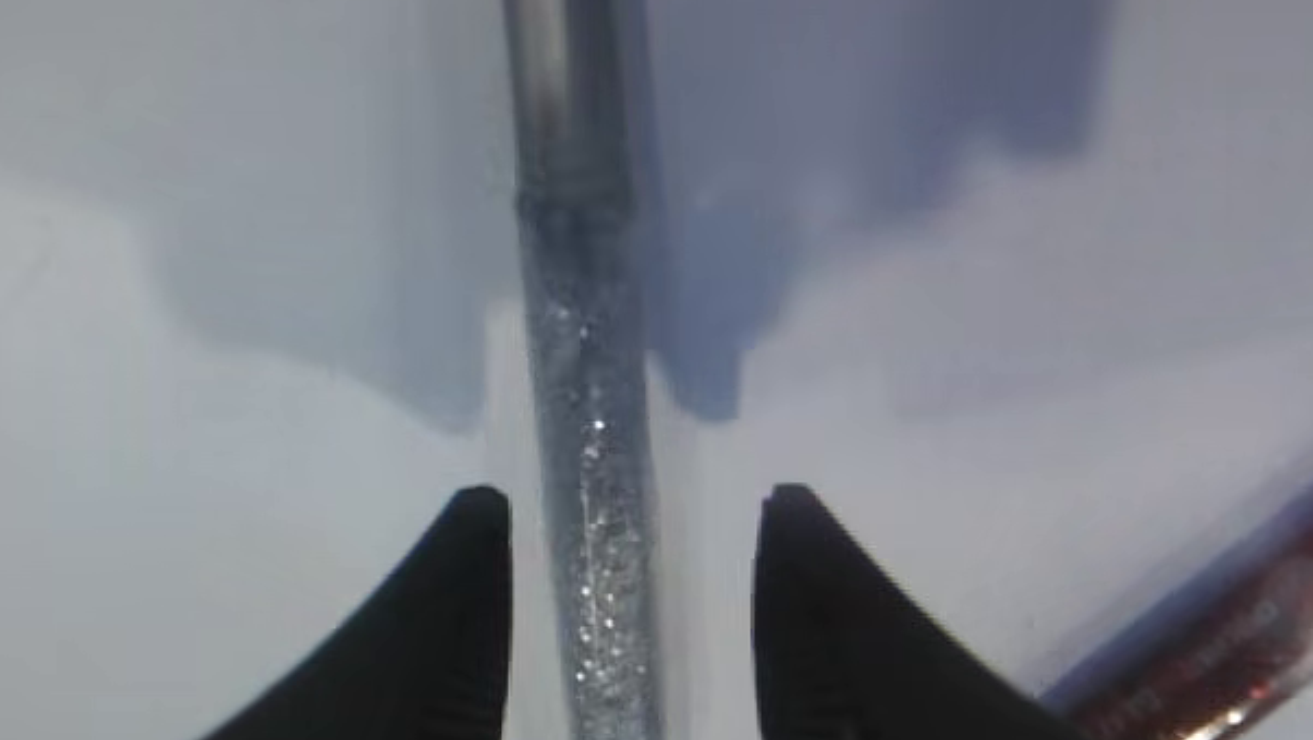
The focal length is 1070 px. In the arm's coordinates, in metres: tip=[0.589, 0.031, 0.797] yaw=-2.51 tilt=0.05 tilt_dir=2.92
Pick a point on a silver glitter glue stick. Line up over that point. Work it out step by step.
Silver glitter glue stick: at (583, 448)
Going straight down, the gripper lands at: (629, 458)
Error right in the image ≈ -0.006 m
Error up in the image ≈ 0.002 m
Image right, in the arm's axes = (cos(yaw), sin(yaw)) = (cos(-2.51), sin(-2.51)) = (-0.807, -0.590)
Image up, in the arm's axes = (-sin(yaw), cos(yaw)) = (0.590, -0.807)
Move = error right × image right + error up × image up = -0.006 × (-0.807, -0.590) + 0.002 × (0.590, -0.807) = (0.006, 0.002) m
New position = tip + move = (0.589, 0.031) + (0.006, 0.002) = (0.595, 0.033) m
Length of the move = √(0.006² + 0.002²) = 0.006 m
Lined up before moving (within 0.02 m)? 0.006 < 0.02, so yes
